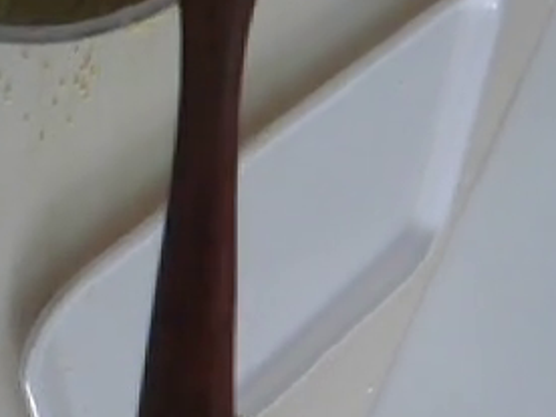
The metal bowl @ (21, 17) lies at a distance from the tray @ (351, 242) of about 35 cm.
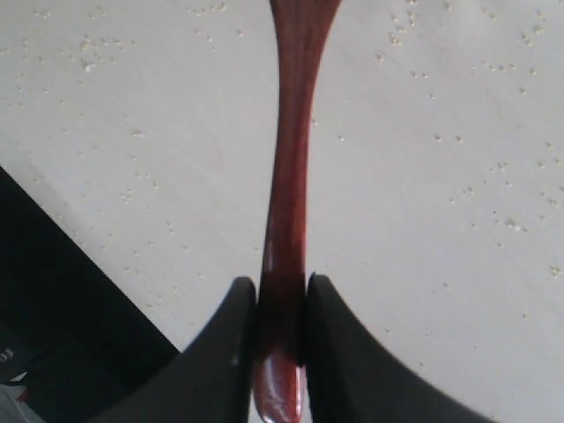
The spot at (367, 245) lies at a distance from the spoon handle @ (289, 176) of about 15 cm.
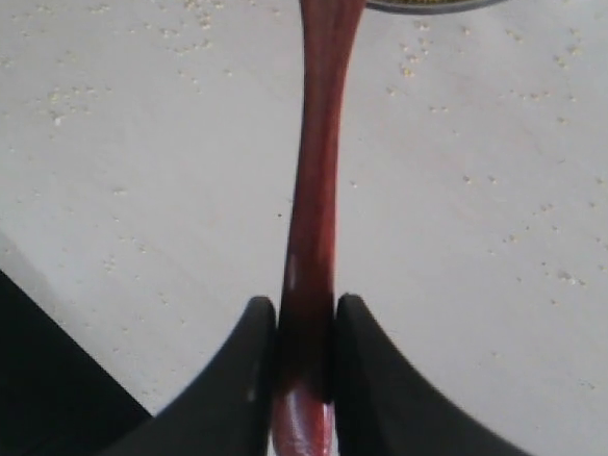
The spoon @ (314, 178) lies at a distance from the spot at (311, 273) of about 2 cm.
